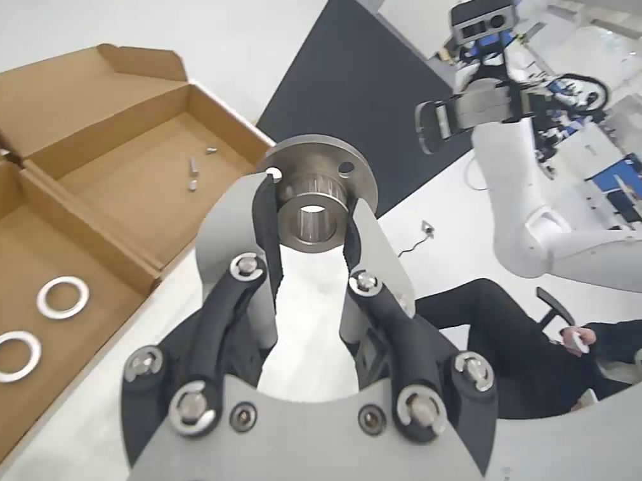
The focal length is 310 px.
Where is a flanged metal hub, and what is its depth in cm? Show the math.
Position in the image: (318, 187)
Edge pixels: (303, 135), (339, 245)
Size in the image = √((339 - 303)² + (245 - 135)²) = 116 px
Physical size ≈ 5.1 cm
Distance = focal length · physical size / size in the image = 310 · 5.1 / 116 = 13.6 cm
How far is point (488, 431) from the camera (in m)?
0.06
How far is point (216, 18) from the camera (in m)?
2.32
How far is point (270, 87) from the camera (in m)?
2.21
